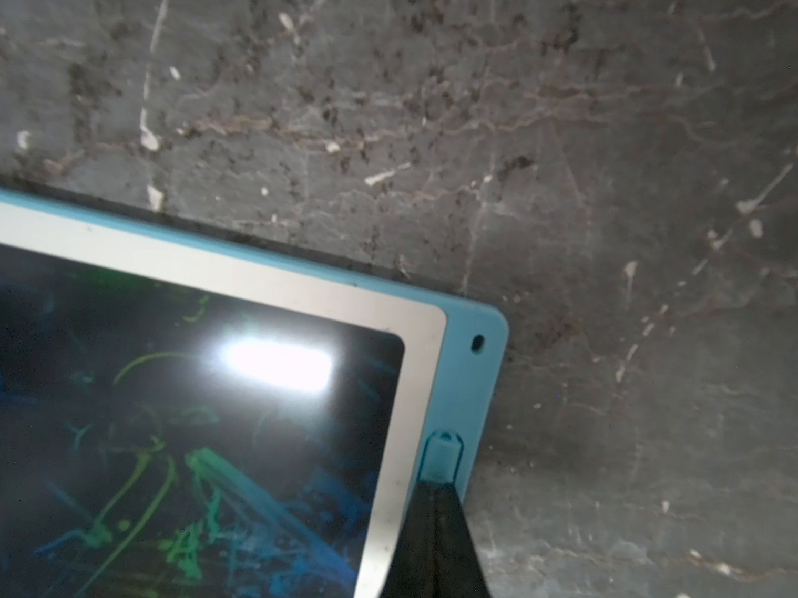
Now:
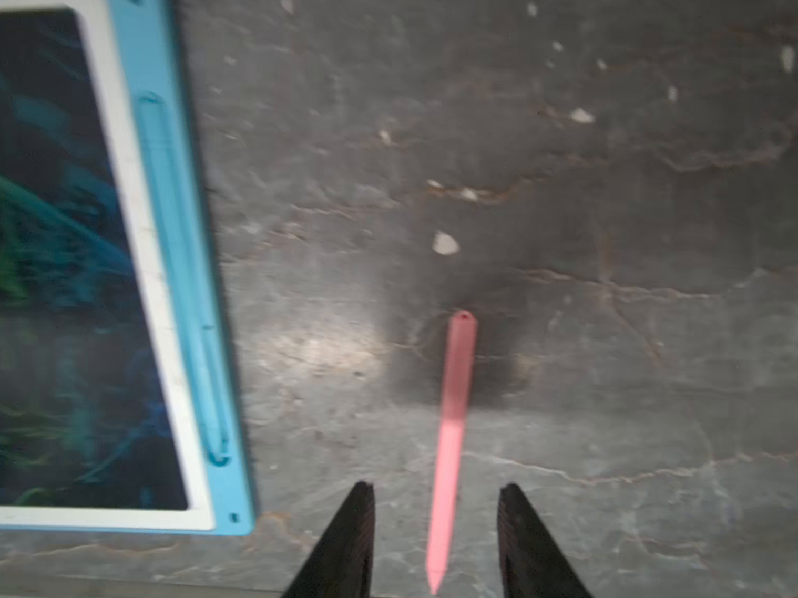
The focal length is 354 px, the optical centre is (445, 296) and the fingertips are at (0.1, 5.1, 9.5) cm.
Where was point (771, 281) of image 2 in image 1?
out of view
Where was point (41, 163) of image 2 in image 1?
[288, 463]
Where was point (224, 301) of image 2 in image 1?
out of view
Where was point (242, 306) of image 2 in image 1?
out of view
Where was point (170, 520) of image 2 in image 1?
out of view
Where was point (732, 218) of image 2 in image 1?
out of view
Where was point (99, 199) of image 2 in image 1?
[340, 509]
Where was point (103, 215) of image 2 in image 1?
[338, 525]
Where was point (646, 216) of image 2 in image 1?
out of view
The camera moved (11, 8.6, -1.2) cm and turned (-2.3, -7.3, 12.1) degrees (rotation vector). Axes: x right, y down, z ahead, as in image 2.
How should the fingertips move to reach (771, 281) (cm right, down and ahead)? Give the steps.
In image 1: out of view, so can't triangulate
Depth ≈ 11.9 cm
Right of the camera = (x - centre x) × depth / focal length = (771 - 445) × 11.9 / 354 = 11.0 cm
Down from the camera = (y - centre y) × depth / focal length = (281 - 296) × 11.9 / 354 = -0.5 cm
From the fingertips = (right, down, depth) - fingertips = (11.0, -0.5, 11.9) - (0.1, 5.1, 9.5) = (10.9, -5.6, 2.4) cm
Between the fingers? no
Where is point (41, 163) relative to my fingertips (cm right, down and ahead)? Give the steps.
In image 1: (288, 463)
Lens distortion: small
Without the rotation = (288, 463) rotated by (2.3, 7.3, -12.1) degrees = (375, 463)
Parallax in x = 375 - 41 = 334 px
Pixels from centre = 375 - 445 = -70 px
Depth = (focal length × move right - pixels from centre × move ahead) / parallax = (354 × 11 - (-70) × (-1.2)) / 334 = (3894 - 84) / 334 = 3810 / 334 = 11.4 cm
Right of the camera ≈ -13.0 cm
Down from the camera ≈ -4.0 cm
From the fingertips = (right, down, depth) - fingertips = (-13.0, -4.0, 11.4) - (0.1, 5.1, 9.5) = (-13.1, -9.1, 1.9) cm
Between the fingers? no
